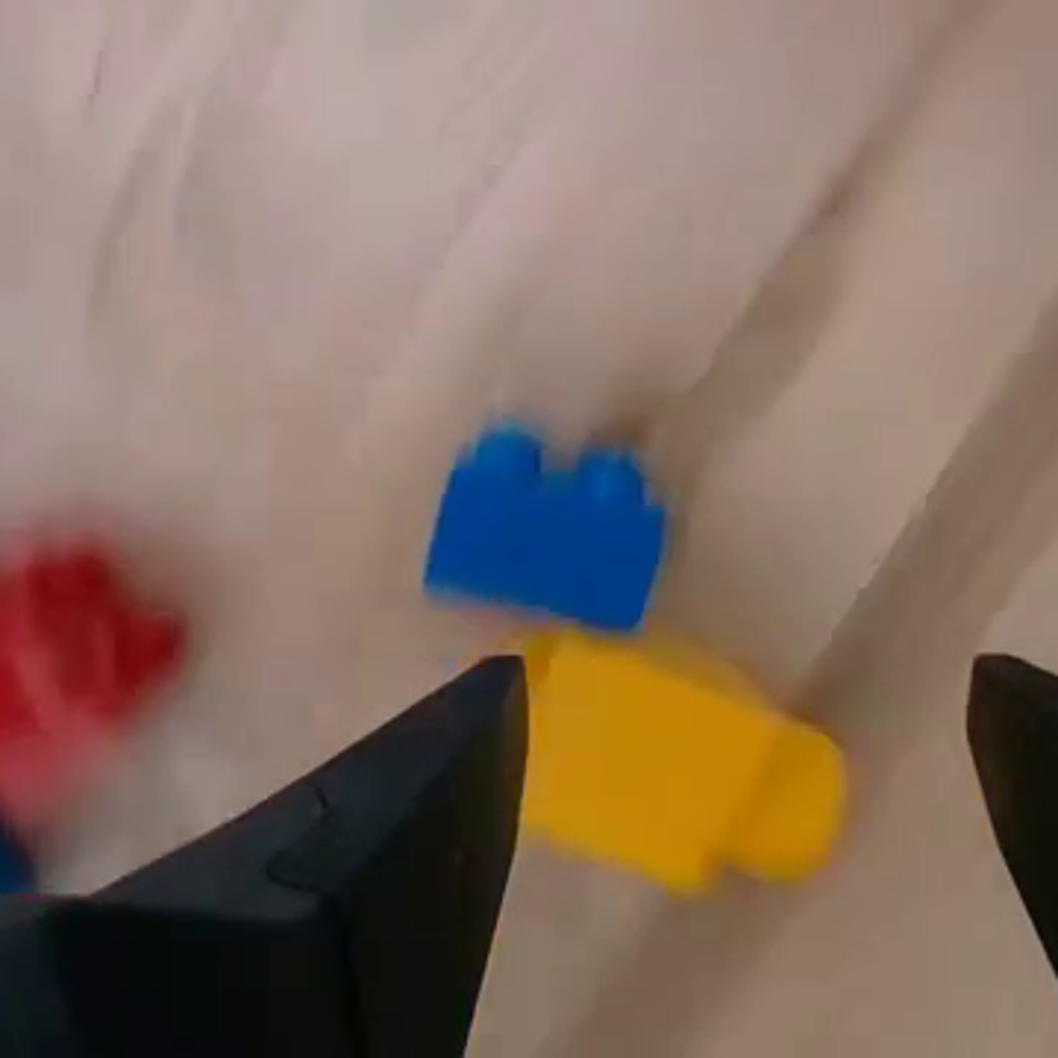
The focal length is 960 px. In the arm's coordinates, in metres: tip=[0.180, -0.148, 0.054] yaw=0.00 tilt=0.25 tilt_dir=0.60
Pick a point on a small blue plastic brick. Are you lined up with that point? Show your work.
Small blue plastic brick: at (548, 530)
Spot straight below the gripper: (638, 574)
Offset right in the image ≈ -0.018 m
Offset up in the image ≈ 0.015 m
Image right, in the arm's axes = (cos(yaw), sin(yaw)) = (cos(0.00), sin(0.00)) = (1.000, 0.000)
Image up, in the arm's axes = (-sin(yaw), cos(yaw)) = (0.000, 1.000)
Move = offset right × image right + offset up × image up = -0.018 × (1.000, 0.000) + 0.015 × (0.000, 1.000) = (-0.018, 0.015) m
Goal = tip + move = (0.180, -0.148) + (-0.018, 0.015) = (0.162, -0.133) m
Distance to move = √((-0.018)² + 0.015²) = 0.023 m
Lined up (within 0.02 m)? 0.023 ≥ 0.02, so no
